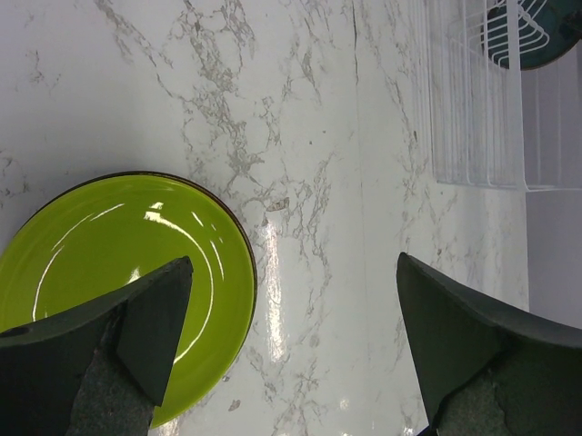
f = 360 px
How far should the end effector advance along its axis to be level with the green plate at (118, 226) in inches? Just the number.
2.2

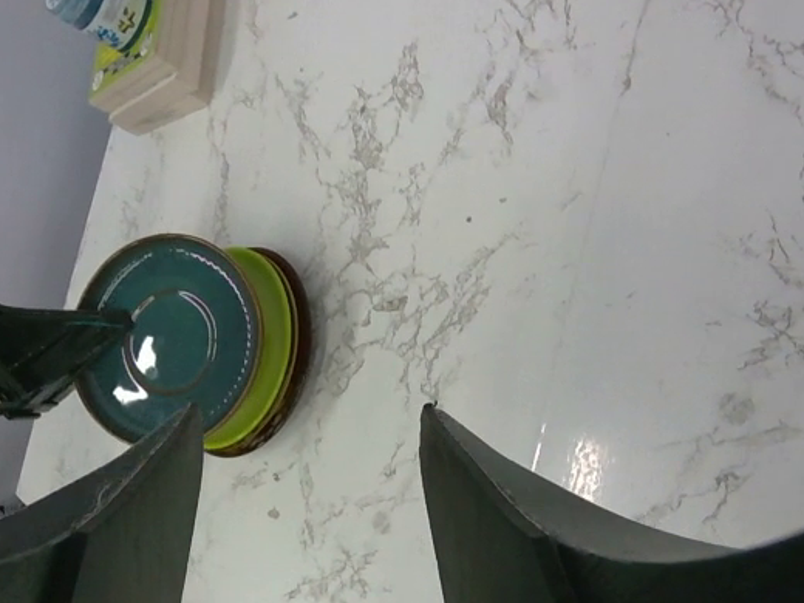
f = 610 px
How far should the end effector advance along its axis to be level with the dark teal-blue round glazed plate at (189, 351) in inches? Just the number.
6.5

